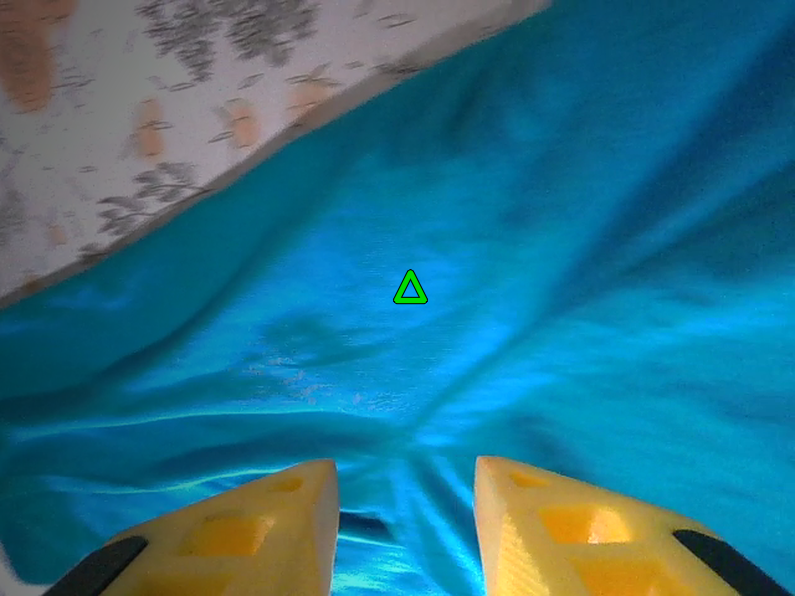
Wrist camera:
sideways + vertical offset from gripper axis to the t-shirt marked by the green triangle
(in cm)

Adjust 0.2 cm right and 1.6 cm up.

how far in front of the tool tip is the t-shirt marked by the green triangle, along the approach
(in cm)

I'd say 5.8 cm.

